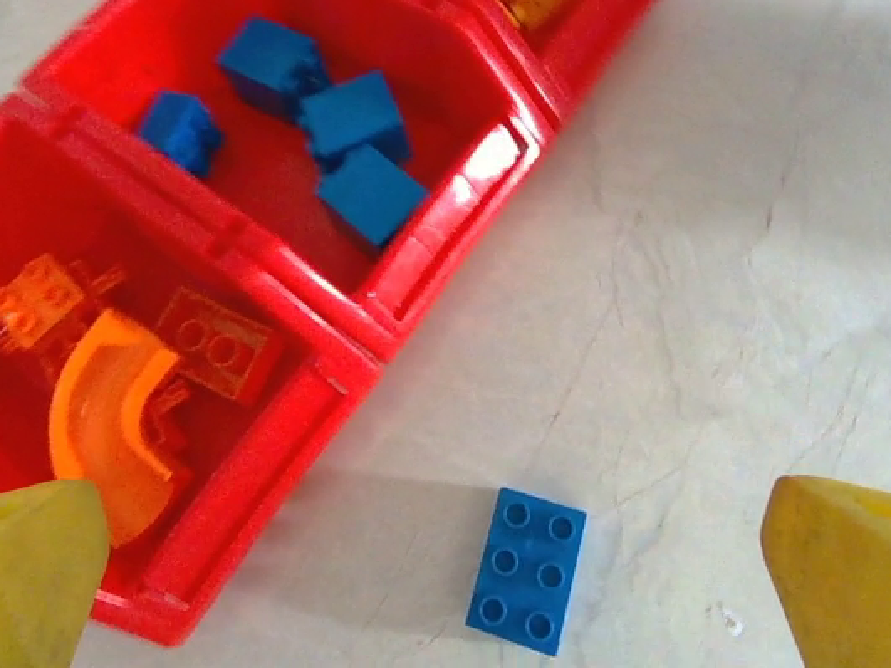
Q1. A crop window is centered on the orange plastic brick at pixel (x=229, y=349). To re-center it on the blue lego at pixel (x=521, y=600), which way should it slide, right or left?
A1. right

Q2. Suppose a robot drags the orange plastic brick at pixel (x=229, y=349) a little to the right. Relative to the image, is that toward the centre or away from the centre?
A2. toward the centre

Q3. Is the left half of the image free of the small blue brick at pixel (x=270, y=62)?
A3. no

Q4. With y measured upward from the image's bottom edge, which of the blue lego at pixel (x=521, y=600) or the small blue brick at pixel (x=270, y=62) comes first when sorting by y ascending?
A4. the blue lego

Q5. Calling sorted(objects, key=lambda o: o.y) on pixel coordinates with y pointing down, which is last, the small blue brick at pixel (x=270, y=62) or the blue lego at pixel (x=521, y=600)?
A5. the blue lego

